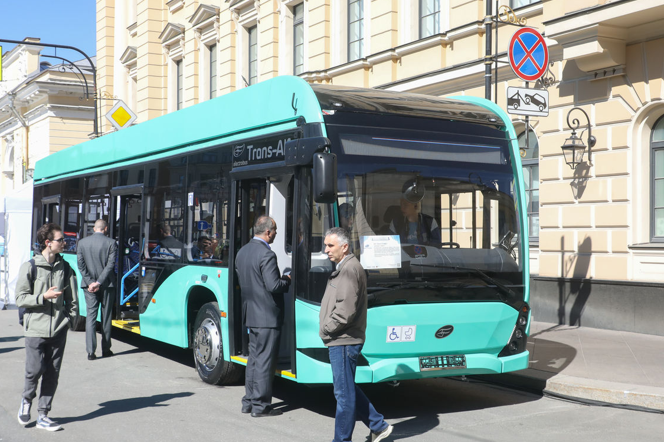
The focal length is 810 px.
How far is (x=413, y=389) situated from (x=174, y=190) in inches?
147

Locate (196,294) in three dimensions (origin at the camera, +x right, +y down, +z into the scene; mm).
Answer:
(-1558, 847, 9346)

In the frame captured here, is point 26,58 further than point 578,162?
Yes

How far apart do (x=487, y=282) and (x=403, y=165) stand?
1324mm

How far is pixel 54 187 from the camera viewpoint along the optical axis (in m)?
15.1

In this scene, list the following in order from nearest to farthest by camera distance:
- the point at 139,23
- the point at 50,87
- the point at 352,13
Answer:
the point at 352,13
the point at 139,23
the point at 50,87

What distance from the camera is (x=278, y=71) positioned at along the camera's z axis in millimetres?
23018

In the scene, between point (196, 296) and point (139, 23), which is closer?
point (196, 296)

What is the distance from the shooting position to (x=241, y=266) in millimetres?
7485

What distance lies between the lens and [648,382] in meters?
8.46

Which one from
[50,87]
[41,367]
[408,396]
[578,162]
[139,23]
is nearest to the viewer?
[41,367]

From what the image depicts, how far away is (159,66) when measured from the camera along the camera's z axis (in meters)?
30.5

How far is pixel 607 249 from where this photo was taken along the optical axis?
522 inches

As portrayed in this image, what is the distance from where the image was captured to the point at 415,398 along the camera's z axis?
835 cm

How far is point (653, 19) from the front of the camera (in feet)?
40.1

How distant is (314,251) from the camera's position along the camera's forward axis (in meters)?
7.01

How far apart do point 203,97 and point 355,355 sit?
74.0 ft

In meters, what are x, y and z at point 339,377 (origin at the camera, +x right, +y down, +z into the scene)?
(0.05, 1.17, 6.06)

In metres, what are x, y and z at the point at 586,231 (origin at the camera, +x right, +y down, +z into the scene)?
(4.27, 0.17, 13.65)

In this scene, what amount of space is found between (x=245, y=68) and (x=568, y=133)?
13452 millimetres

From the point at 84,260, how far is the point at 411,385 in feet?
16.0

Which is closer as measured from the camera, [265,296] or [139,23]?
[265,296]

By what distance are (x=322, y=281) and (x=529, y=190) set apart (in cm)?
915
